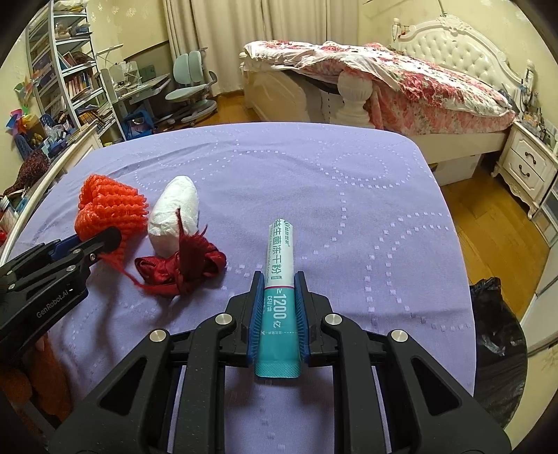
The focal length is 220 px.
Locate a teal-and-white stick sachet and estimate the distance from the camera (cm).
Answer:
(281, 258), 11.9 cm

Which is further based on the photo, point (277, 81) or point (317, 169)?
point (277, 81)

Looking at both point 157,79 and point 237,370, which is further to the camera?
point 157,79

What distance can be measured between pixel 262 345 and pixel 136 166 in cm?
31.7

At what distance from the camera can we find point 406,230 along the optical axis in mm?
148

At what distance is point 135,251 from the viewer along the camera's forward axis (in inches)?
6.38

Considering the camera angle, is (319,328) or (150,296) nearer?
(319,328)

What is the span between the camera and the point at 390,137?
9.65 inches

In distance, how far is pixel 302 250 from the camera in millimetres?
149

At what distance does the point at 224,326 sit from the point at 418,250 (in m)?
0.14

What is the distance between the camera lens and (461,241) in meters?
0.78

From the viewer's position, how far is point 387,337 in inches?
2.53

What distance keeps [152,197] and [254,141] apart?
144mm

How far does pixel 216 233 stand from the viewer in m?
0.17

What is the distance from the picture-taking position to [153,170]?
0.825ft

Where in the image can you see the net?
(112, 206)

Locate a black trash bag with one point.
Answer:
(495, 342)

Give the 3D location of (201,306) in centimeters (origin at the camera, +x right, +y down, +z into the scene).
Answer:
(-5.2, 5.3, 12.8)

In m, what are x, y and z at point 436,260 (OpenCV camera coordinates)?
(0.117, 0.025, 0.128)

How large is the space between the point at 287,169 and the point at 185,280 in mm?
145
